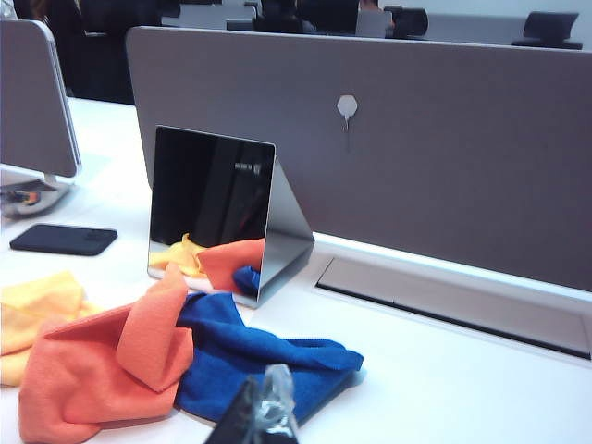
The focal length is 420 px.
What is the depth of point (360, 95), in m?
0.622
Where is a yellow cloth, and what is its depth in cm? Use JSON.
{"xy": [181, 253], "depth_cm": 64.9}
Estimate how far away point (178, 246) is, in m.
0.647
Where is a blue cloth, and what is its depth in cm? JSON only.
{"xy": [245, 277], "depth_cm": 61.5}
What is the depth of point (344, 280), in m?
0.666
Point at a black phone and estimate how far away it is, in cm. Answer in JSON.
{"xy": [80, 240], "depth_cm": 73.9}
